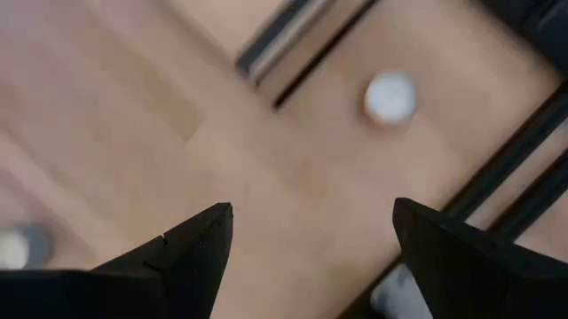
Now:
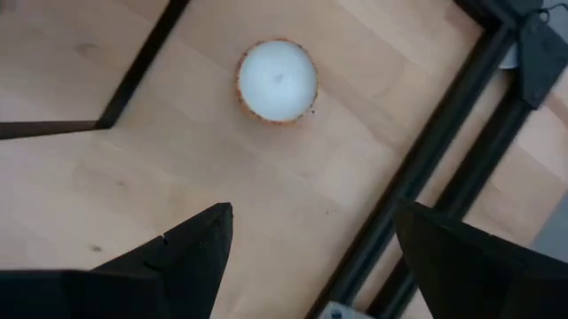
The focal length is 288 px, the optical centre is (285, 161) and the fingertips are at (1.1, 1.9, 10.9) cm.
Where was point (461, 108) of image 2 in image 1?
[531, 139]
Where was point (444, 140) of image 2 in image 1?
[511, 163]
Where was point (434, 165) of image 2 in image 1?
[500, 181]
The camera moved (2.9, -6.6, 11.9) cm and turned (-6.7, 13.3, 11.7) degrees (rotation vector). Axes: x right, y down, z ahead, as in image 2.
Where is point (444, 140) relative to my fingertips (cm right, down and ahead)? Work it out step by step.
Match in image 1: (511, 163)
Lens distortion: small
Corrected for the turn = (511, 163) rotated by (6.7, -13.3, -11.7) degrees = (414, 97)
Shift in y = 97 - 140 = -43 px
Pixels from centre = 97 - 161 = -64 px
Depth = (focal length × move down - pixels from centre × move ahead) / shift = (288 × (-6.6) - (-64) × 11.9) / (-43) = (-1900.8 - (-761.6)) / (-43) = -1139.2 / (-43) = 26.5 cm
Right of the camera ≈ 14.8 cm
Down from the camera ≈ -1.9 cm
Offset = (right, down, depth) - fingertips = (14.8, -1.9, 26.5) - (1.1, 1.9, 10.9) = (13.7, -3.8, 15.6) cm
Between the fingers? no
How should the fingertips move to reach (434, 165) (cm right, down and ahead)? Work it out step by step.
Match in image 1: (500, 181)
Lens distortion: small
Corrected for the turn = (500, 181) rotated by (6.7, -13.3, -11.7) degrees = (408, 115)
Shift in y = 115 - 165 = -50 px
Pixels from centre = 115 - 161 = -46 px
Depth = (focal length × move down - pixels from centre × move ahead) / shift = (288 × (-6.6) - (-46) × 11.9) / (-50) = (-1900.8 - (-547.4)) / (-50) = -1353.4 / (-50) = 27.1 cm
Right of the camera = (x - centre x) × depth / focal length = (434 - 285) × 27.1 / 288 = 14.0 cm
Down from the camera = (y - centre y) × depth / focal length = (165 - 161) × 27.1 / 288 = 0.4 cm
Offset = (right, down, depth) - fingertips = (14.0, 0.4, 27.1) - (1.1, 1.9, 10.9) = (12.9, -1.5, 16.2) cm
Between the fingers? no
